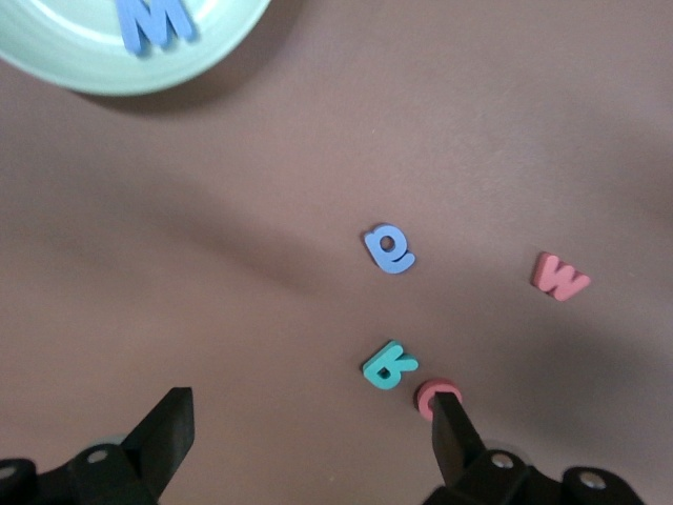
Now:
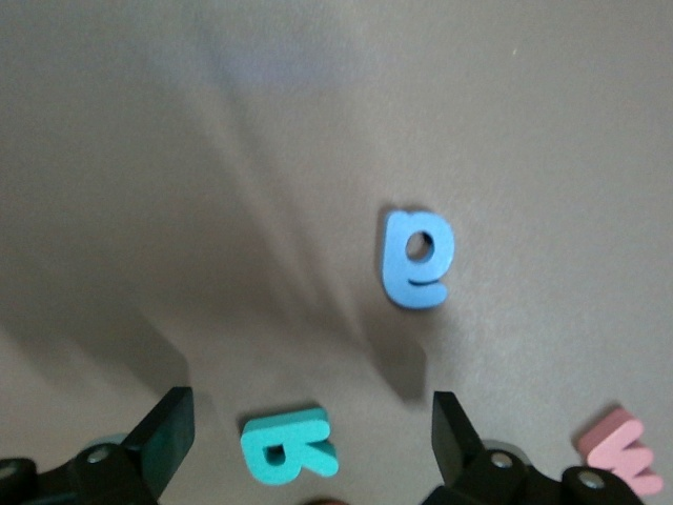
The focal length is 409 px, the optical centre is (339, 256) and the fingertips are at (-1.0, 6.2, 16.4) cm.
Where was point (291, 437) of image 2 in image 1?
[386, 360]
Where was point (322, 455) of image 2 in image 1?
[406, 361]
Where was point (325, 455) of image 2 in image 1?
[408, 360]
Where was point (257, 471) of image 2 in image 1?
[381, 385]
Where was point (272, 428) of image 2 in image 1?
[376, 361]
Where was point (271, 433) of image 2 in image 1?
[376, 364]
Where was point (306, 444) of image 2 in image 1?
[395, 360]
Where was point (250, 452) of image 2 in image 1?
[372, 378]
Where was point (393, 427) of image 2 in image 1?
[431, 328]
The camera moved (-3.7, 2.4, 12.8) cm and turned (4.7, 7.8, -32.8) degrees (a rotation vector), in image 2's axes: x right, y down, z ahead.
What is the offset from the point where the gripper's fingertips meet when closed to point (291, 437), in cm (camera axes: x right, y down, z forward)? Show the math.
In image 1: (386, 360)
Lens distortion: small
Without the rotation = (386, 360) rotated by (-4.7, -7.8, 32.8) degrees = (258, 389)
Shift in y = 389 - 437 = -48 px
Pixels from centre = 389 - 256 = 133 px
Depth = (focal length * move down - pixels from centre * move ahead) / shift = (409 * 2.4 - 133 * 12.8) / (-48) = (981.6 - 1702.4) / (-48) = -720.8 / (-48) = 15.0 cm
Right of the camera = (x - centre x) * depth / focal length = (291 - 339) * 15.0 / 409 = -1.8 cm
Down from the camera = (y - centre y) * depth / focal length = (437 - 256) * 15.0 / 409 = 6.6 cm
From the fingertips = (right, down, depth) - fingertips = (-1.8, 6.6, 15.0) - (-1.0, 6.2, 16.4) = (-0.8, 0.4, -1.4) cm
Is that point where the fingertips would close? yes
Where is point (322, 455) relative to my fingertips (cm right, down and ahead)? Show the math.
In image 1: (406, 361)
Lens distortion: small
Without the rotation = (406, 361) rotated by (-4.7, -7.8, 32.8) degrees = (275, 400)
Shift in y = 400 - 455 = -55 px
Pixels from centre = 400 - 256 = 144 px
Depth = (focal length * move down - pixels from centre * move ahead) / shift = (409 * 2.4 - 144 * 12.8) / (-55) = (981.6 - 1843.2) / (-55) = -861.6 / (-55) = 15.7 cm
Right of the camera = (x - centre x) * depth / focal length = (322 - 339) * 15.7 / 409 = -0.7 cm
Down from the camera = (y - centre y) * depth / focal length = (455 - 256) * 15.7 / 409 = 7.6 cm
From the fingertips = (right, down, depth) - fingertips = (-0.7, 7.6, 15.7) - (-1.0, 6.2, 16.4) = (0.3, 1.4, -0.7) cm
Is that point where the fingertips would close? maybe
